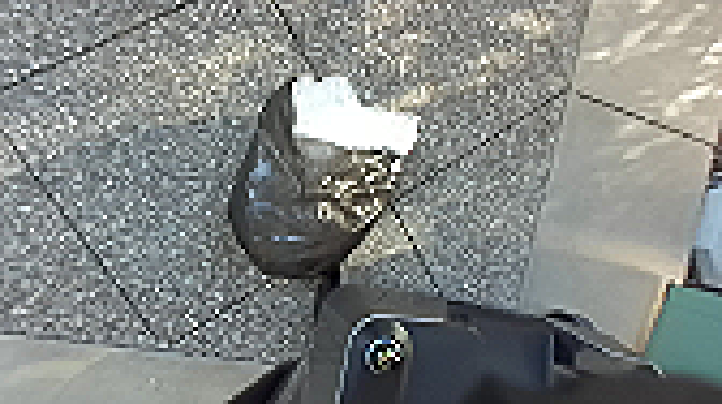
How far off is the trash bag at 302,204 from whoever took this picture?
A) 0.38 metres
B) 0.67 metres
B) 0.67 metres

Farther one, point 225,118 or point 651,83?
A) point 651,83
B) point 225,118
A) point 651,83

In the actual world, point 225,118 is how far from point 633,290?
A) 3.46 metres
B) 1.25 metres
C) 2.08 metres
B) 1.25 metres

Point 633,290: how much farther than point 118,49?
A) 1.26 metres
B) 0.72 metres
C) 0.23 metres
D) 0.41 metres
D) 0.41 metres

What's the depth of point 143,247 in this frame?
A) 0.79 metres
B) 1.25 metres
A) 0.79 metres

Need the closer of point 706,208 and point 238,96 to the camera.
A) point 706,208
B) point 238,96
B) point 238,96

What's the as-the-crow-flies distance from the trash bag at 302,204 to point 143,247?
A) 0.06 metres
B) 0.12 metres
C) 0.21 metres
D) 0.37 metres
D) 0.37 metres

